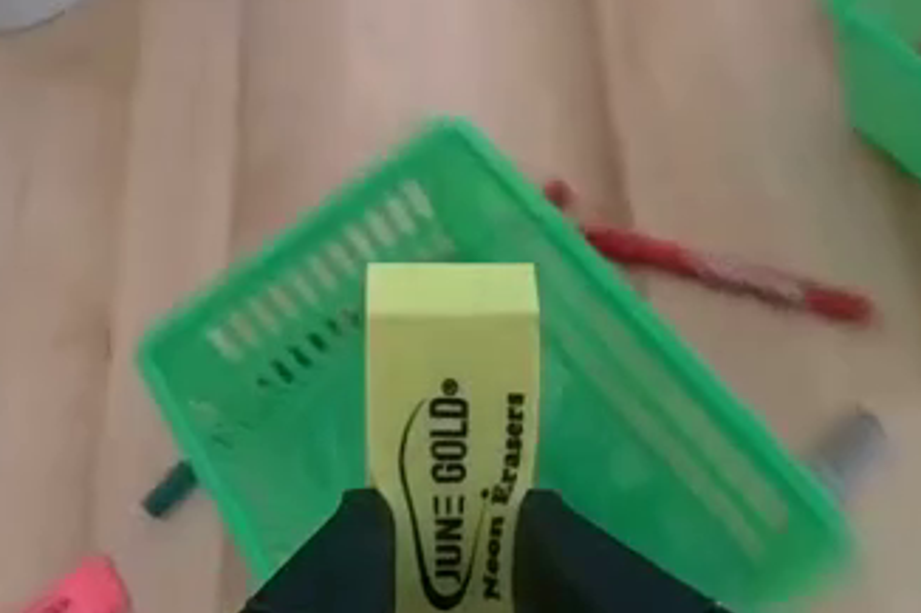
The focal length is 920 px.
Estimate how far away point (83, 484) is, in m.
0.31
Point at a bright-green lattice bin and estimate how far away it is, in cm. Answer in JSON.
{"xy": [659, 459], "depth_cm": 24.9}
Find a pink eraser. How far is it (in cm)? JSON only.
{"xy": [83, 605], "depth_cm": 28.7}
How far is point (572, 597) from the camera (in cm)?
8.3
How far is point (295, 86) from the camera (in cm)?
34.9
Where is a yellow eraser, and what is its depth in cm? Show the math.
Pixel: (453, 312)
Edges: (371, 471), (532, 471)
Size in the image = 532 - 371 = 161 px
Physical size: about 1.8 cm
Depth = focal length * physical size / size in the image = 920 * 1.8 / 161 = 10.3 cm
